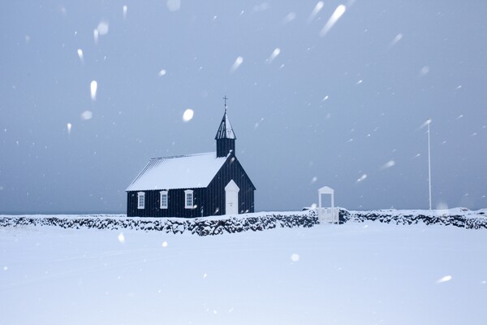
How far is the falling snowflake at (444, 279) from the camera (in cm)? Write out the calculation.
Endpoints: (437, 281), (452, 277)
Real size ≈ 40.3 cm
Size in pixels = √((452 − 437)² + (281 − 277)²) = 16 px
Focal length ≈ 480 px
Depth = focal length × real size / size in pixels = 480 × 40.3 / 16 = 1209.0 cm
